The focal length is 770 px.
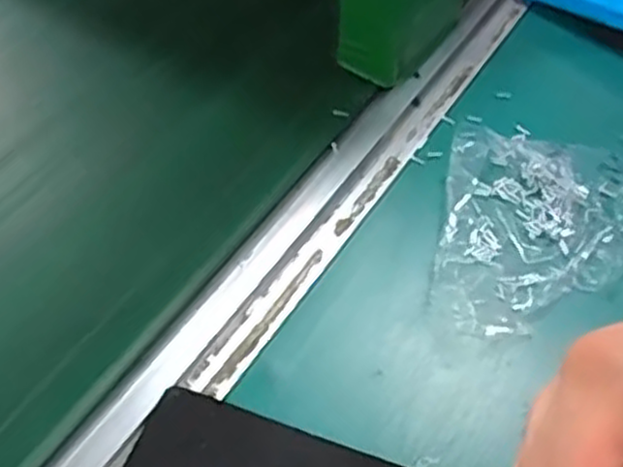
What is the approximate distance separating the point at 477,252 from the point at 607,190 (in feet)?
0.277

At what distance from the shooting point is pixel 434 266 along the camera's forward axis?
409 millimetres

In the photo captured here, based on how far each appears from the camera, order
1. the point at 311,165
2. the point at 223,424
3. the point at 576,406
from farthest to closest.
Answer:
1. the point at 311,165
2. the point at 223,424
3. the point at 576,406

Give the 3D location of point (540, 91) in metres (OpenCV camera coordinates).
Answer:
(0.152, -0.094, 0.507)

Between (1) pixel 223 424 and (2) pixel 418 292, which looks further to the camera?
(2) pixel 418 292

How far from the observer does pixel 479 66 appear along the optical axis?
0.515 meters

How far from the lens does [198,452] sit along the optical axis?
1.110 feet

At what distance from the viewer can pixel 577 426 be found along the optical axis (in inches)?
5.64

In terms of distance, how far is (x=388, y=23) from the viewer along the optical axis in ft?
1.527

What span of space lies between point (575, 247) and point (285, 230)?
164 millimetres

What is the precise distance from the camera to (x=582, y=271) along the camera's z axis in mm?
412

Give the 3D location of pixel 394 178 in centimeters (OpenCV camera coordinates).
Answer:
(4.9, -3.2, 45.4)

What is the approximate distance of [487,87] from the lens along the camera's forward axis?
512 millimetres

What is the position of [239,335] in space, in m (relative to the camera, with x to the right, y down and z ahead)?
(-0.036, 0.052, 0.394)

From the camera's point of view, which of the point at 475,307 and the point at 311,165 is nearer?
the point at 475,307

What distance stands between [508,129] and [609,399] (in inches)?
14.26

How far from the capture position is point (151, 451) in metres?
0.338

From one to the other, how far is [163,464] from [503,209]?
0.762 feet

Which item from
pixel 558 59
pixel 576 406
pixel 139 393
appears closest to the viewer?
pixel 576 406

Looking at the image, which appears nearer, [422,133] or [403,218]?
[403,218]

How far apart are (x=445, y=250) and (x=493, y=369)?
0.072 metres

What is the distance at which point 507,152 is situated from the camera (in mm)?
464

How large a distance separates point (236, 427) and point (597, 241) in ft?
0.730
